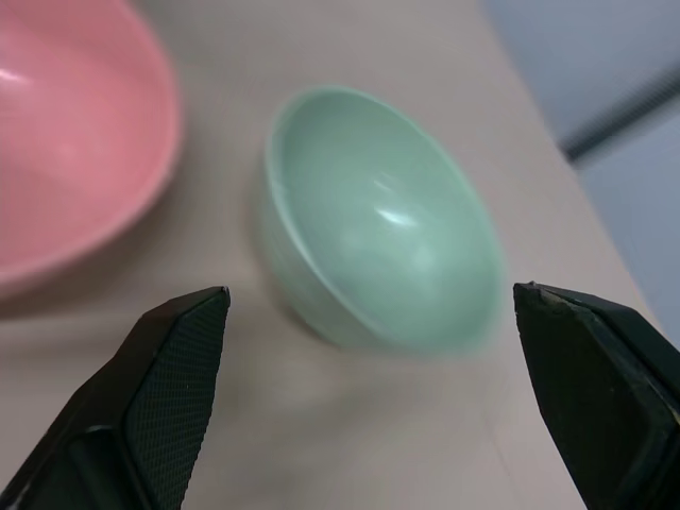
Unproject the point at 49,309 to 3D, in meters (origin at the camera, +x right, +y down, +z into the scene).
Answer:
(-0.092, 0.018, 0.134)

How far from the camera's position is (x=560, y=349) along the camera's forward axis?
7.9cm

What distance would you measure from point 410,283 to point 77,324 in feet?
0.542

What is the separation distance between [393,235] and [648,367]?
0.188 meters

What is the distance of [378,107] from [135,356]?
18.7 centimetres

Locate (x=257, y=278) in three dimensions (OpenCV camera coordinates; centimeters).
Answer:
(-3.5, 1.1, 19.1)

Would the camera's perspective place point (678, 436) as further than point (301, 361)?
No

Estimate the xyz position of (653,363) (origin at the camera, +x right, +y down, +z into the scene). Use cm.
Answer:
(4.7, 1.6, 6.1)

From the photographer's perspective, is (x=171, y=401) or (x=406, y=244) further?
(x=406, y=244)

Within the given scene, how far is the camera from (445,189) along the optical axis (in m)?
0.241

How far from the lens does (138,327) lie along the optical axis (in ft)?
0.248

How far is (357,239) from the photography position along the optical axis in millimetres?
238

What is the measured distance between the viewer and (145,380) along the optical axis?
6.2 cm

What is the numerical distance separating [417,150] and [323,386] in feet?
0.450

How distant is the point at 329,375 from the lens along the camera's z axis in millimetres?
192

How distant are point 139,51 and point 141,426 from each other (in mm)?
151

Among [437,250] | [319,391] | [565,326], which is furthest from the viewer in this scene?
[437,250]

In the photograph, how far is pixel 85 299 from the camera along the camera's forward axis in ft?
0.463

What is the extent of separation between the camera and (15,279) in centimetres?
12.4

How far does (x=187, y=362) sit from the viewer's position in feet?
0.253

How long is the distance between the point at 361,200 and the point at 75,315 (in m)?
0.150

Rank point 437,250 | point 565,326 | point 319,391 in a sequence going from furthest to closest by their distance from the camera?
1. point 437,250
2. point 319,391
3. point 565,326

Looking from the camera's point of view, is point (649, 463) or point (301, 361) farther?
point (301, 361)
